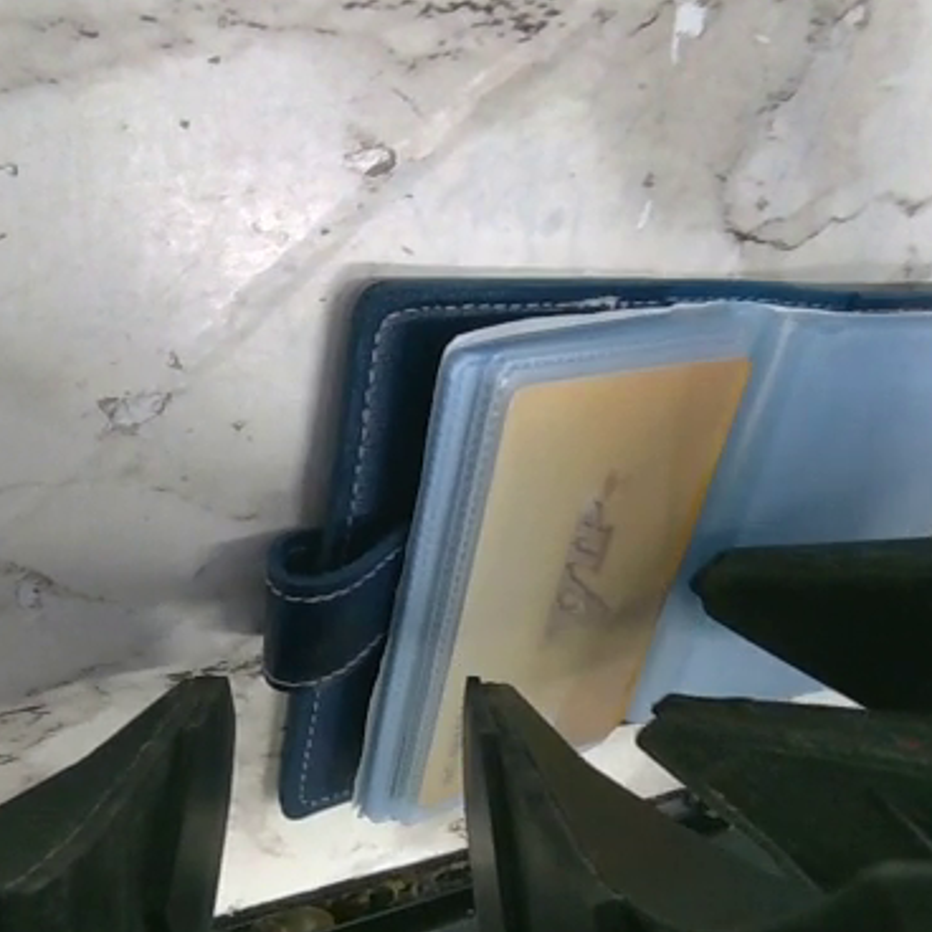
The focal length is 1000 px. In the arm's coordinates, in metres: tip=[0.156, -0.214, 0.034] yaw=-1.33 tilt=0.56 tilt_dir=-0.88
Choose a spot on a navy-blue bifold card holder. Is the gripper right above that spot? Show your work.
Navy-blue bifold card holder: at (335, 571)
Spot straight below the gripper: (321, 671)
Offset right in the image ≈ 0.006 m
Offset up in the image ≈ 0.013 m
Image right, in the arm's axes = (cos(yaw), sin(yaw)) = (cos(-1.33), sin(-1.33)) = (0.238, -0.971)
Image up, in the arm's axes = (-sin(yaw), cos(yaw)) = (0.971, 0.238)
Move = offset right × image right + offset up × image up = 0.006 × (0.238, -0.971) + 0.013 × (0.971, 0.238) = (0.014, -0.003) m
Goal = tip + move = (0.156, -0.214) + (0.014, -0.003) = (0.170, -0.217) m
Length of the move = √(0.014² + (-0.003)²) = 0.014 m
Lined up (within 0.02 m)? 0.014 < 0.02, so yes
